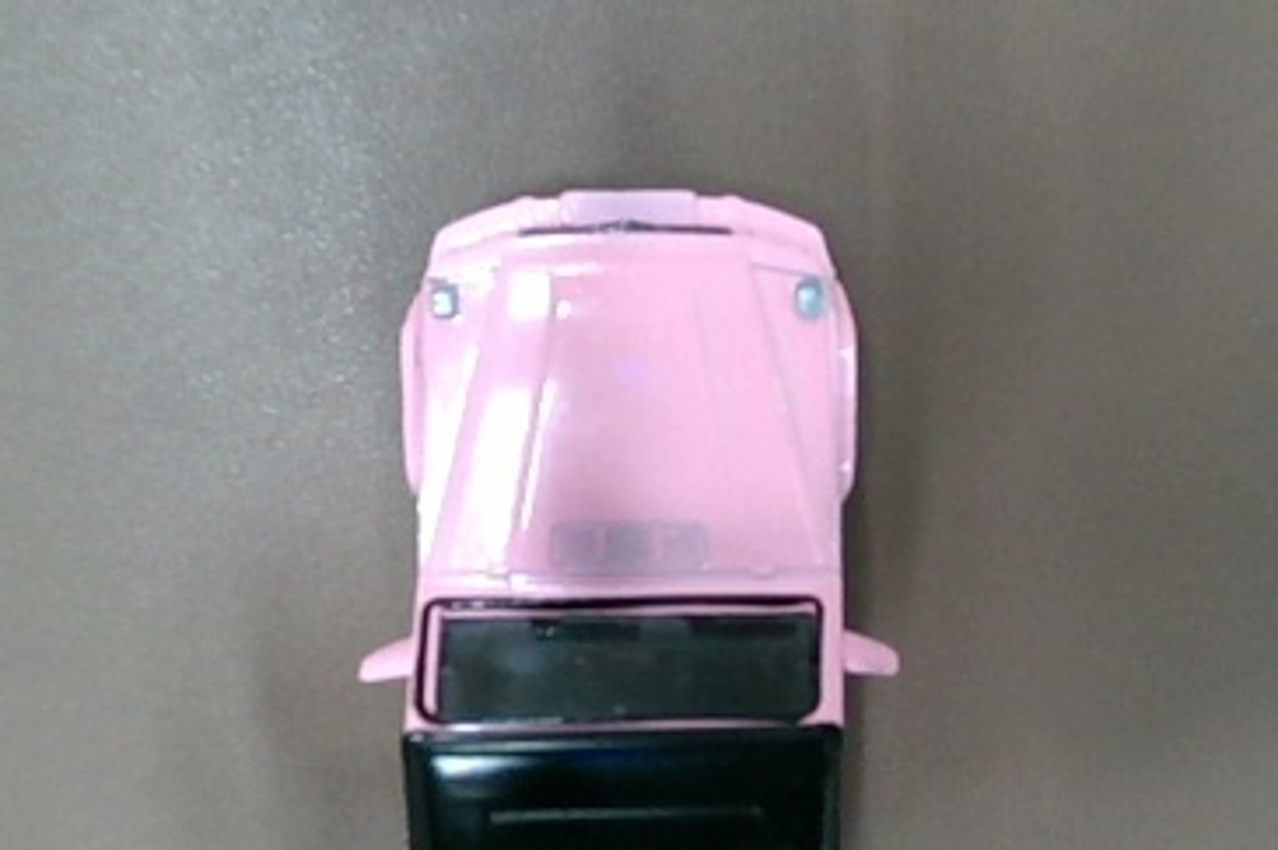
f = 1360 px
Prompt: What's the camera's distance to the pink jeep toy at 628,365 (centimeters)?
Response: approximately 14.8 centimeters

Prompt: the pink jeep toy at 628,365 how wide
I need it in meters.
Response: approximately 0.050 meters

